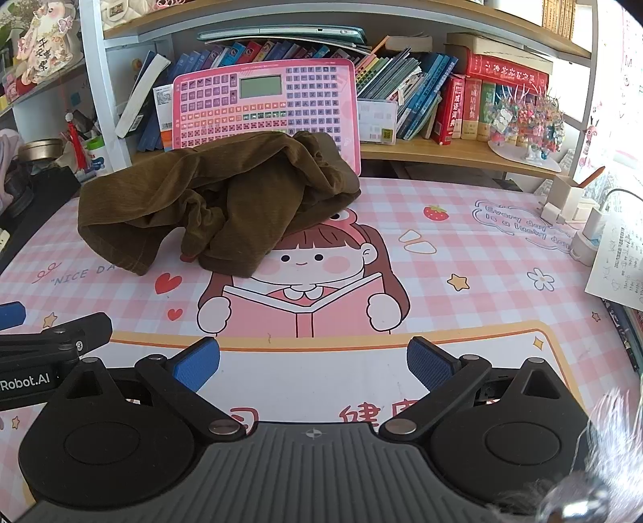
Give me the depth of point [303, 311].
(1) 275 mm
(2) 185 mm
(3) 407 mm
1
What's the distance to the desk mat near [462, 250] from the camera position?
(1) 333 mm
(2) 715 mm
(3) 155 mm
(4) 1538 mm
1
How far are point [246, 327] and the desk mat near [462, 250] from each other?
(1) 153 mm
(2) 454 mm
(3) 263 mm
3
